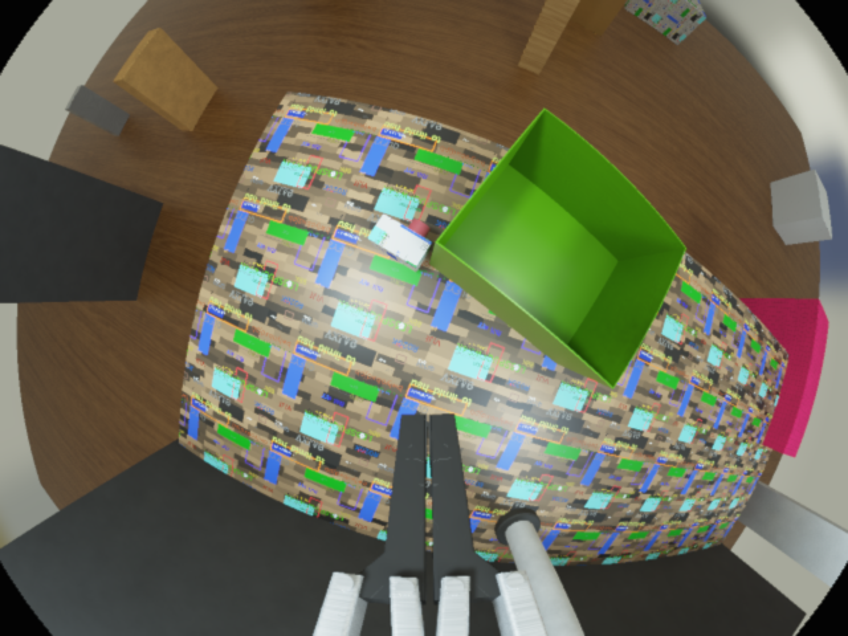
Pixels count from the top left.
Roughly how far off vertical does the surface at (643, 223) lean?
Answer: roughly 0 degrees
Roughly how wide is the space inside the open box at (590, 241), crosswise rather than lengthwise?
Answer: roughly 215 millimeters
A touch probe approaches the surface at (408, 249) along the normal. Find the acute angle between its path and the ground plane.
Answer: roughly 90 degrees
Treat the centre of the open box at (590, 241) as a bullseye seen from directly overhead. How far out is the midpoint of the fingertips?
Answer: roughly 215 millimeters
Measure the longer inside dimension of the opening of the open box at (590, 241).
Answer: roughly 255 millimeters
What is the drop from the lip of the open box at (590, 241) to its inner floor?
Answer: roughly 165 millimeters
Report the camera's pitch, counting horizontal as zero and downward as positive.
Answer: roughly 87 degrees
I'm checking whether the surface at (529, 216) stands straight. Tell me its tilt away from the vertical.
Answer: roughly 90 degrees
